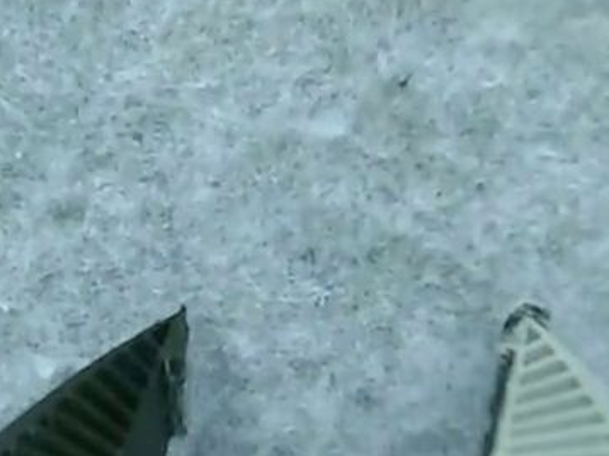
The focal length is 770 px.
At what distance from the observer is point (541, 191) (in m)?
0.124

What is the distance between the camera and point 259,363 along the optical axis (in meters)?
0.131

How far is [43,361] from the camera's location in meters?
0.131

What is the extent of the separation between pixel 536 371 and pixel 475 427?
0.99 inches

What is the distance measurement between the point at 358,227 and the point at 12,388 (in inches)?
2.66

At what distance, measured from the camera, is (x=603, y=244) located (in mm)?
126

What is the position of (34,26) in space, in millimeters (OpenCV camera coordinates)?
(-42, -32, 117)

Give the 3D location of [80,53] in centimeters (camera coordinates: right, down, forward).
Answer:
(-3.5, -2.8, 11.8)

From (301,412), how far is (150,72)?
63mm

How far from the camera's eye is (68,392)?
103 millimetres

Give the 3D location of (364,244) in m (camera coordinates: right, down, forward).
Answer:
(0.010, 0.003, 0.126)

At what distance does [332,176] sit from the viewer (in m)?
0.123

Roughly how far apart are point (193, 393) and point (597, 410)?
64mm

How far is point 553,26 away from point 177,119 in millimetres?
58

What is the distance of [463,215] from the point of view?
12.5 cm

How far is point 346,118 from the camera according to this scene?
0.121 meters

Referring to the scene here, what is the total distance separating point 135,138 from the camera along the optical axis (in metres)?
0.122
